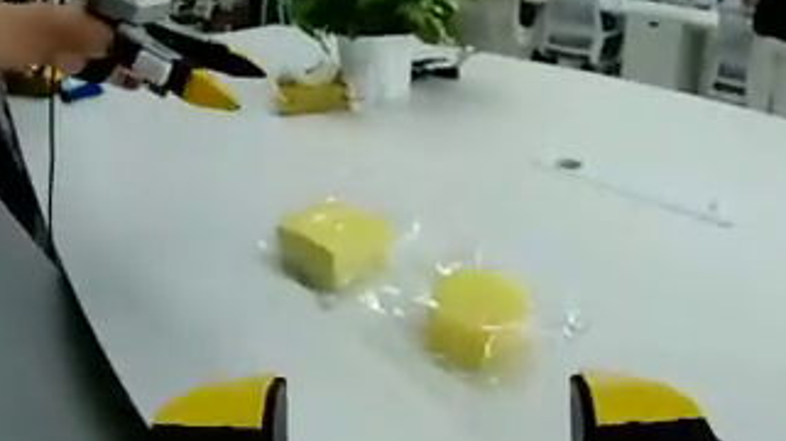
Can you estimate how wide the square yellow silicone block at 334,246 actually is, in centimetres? ~10.6 centimetres
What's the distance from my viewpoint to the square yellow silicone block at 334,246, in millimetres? ~439 millimetres
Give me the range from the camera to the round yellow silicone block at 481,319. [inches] ~14.0 inches
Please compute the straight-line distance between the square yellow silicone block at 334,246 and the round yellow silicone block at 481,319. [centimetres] ~15.1 centimetres
